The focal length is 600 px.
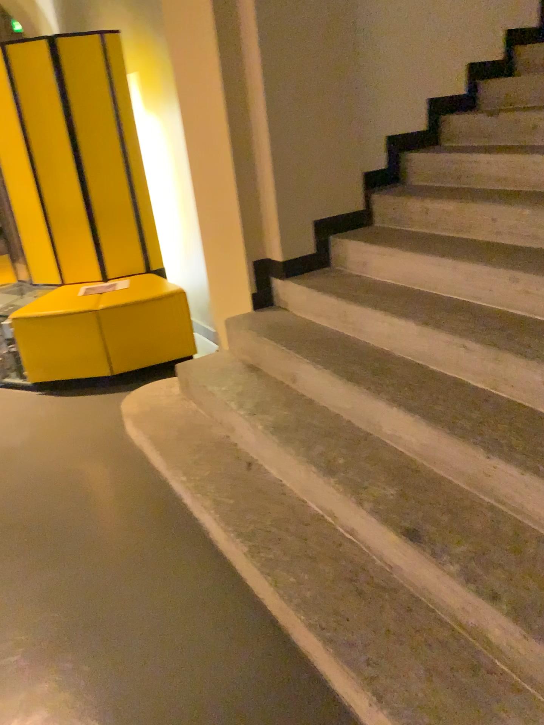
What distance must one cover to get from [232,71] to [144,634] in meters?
2.37

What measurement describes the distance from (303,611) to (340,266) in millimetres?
1826

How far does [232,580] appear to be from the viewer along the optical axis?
1956 mm

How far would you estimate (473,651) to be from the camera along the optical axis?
145cm

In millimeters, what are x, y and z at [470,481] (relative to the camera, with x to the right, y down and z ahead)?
(579, 368, 1746)

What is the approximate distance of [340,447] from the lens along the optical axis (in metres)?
2.09

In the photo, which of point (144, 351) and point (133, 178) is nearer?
point (144, 351)

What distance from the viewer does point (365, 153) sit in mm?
3217

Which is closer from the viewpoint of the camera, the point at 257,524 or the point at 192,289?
the point at 257,524

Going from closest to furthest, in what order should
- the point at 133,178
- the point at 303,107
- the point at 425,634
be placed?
the point at 425,634
the point at 303,107
the point at 133,178

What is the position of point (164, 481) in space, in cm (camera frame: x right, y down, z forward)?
(-44, 53, 251)

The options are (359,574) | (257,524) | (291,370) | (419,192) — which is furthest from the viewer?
(419,192)

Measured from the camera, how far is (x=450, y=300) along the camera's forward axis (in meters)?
2.41

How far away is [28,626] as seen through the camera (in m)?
1.88

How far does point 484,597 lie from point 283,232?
2.01 metres

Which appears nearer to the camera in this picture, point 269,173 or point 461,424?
point 461,424

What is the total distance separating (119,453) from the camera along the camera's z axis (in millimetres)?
2820

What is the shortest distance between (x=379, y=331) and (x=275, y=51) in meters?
1.38

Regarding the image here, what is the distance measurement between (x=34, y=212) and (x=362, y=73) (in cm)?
220

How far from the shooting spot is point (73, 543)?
7.29 ft

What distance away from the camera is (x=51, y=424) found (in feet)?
10.4

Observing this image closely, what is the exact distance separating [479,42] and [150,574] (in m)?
3.32

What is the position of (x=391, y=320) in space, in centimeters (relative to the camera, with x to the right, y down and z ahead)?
(47, -14, 238)
